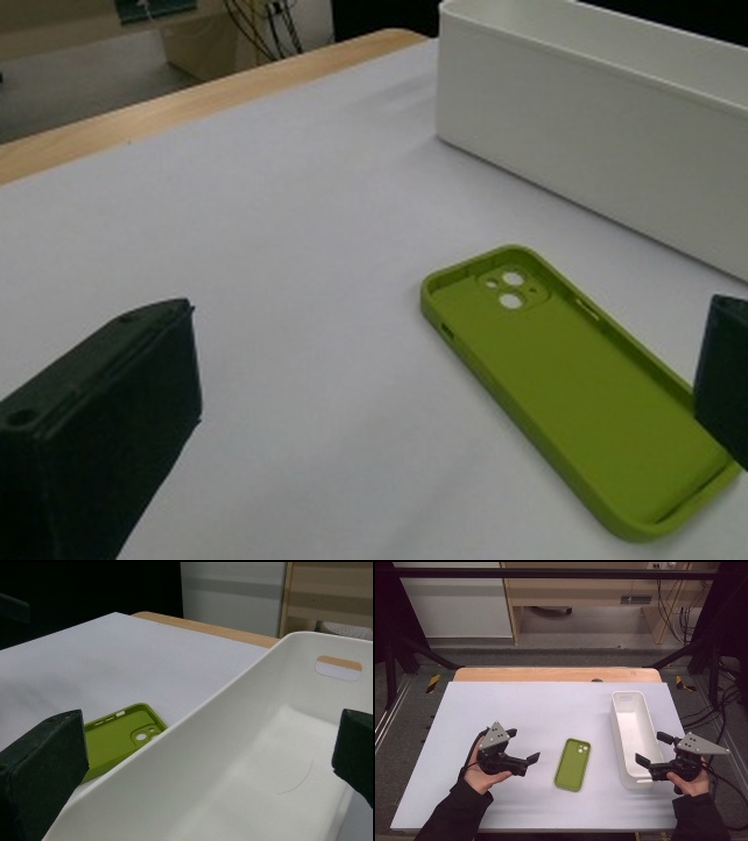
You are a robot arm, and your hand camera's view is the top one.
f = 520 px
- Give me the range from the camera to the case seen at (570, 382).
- Close to 23.9 cm.
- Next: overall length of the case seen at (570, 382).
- 15.3 cm.
